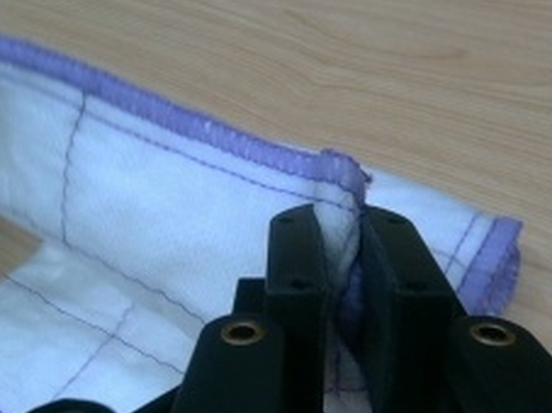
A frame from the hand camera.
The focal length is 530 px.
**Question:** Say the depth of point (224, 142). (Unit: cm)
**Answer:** Roughly 10.3 cm.

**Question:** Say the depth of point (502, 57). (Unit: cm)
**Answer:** Roughly 23.2 cm.

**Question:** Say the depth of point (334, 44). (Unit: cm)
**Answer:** Roughly 25.8 cm.

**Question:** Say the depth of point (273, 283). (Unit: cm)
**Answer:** Roughly 7.6 cm.

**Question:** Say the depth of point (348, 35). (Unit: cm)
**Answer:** Roughly 26.1 cm.

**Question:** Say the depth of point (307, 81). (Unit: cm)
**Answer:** Roughly 24.2 cm.

